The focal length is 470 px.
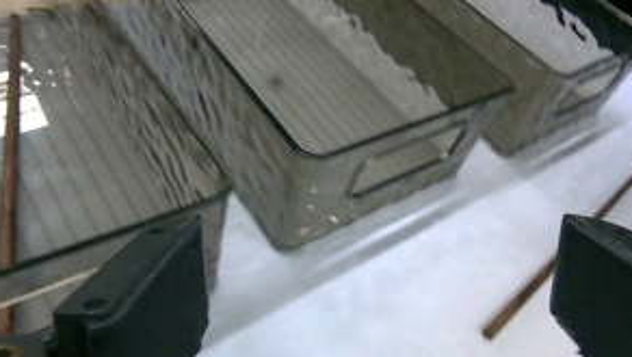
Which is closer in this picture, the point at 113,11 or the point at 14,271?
the point at 14,271

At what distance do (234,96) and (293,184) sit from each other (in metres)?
0.055

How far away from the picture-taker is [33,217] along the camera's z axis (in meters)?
0.237

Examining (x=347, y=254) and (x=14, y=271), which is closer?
(x=14, y=271)

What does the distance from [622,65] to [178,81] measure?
0.326 m

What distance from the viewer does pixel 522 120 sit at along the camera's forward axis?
1.066 ft

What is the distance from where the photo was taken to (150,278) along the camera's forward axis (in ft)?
0.246

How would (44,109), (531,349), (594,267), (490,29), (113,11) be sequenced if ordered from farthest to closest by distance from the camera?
(113,11), (490,29), (44,109), (531,349), (594,267)

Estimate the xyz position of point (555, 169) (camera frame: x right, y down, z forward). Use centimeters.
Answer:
(18.4, -0.7, 35.1)

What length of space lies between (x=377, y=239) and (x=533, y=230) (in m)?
0.113

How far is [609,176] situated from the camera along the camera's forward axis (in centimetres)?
36.0

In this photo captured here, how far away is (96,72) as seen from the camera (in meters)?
0.296

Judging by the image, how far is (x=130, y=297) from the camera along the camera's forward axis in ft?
0.226

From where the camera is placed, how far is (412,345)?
0.756 feet

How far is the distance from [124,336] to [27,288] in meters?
0.104

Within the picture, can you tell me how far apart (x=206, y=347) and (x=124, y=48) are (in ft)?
0.475

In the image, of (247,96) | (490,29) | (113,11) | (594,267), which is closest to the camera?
(594,267)

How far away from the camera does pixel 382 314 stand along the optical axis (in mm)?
239

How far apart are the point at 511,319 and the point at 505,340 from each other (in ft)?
0.050

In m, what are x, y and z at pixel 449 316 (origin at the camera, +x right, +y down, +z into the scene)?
(0.072, 0.075, 0.245)

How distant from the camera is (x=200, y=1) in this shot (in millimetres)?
399

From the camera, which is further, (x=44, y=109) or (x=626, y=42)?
(x=626, y=42)

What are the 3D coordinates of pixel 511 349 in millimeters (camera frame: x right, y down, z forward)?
(105, 91, 239)
